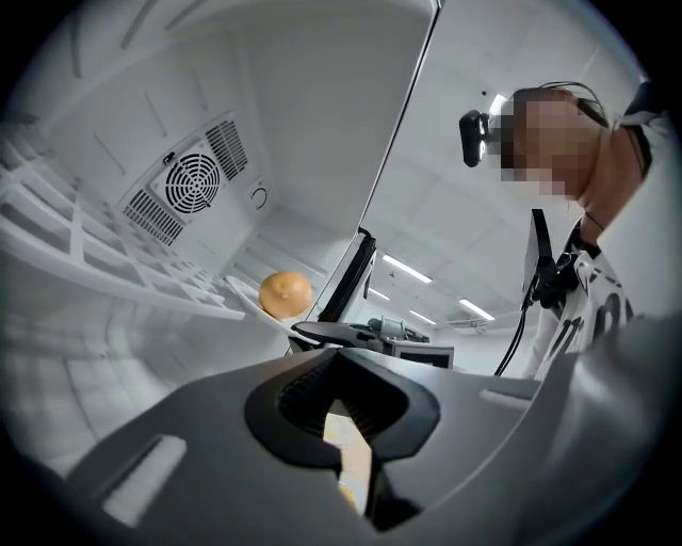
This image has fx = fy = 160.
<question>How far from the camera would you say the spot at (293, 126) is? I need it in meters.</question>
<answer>Somewhere near 0.160 meters.</answer>
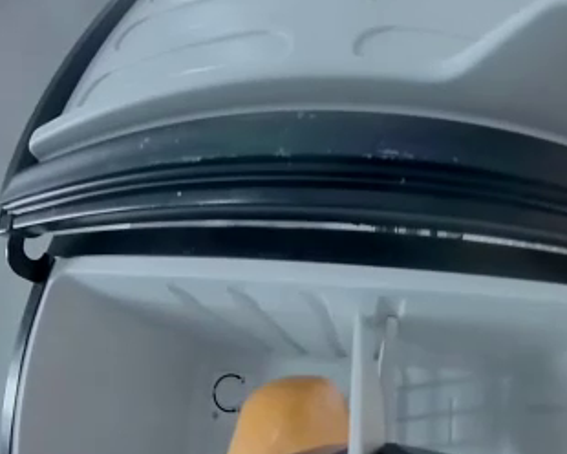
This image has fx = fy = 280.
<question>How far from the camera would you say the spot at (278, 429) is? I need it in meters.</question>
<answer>Somewhere near 0.105 meters.</answer>
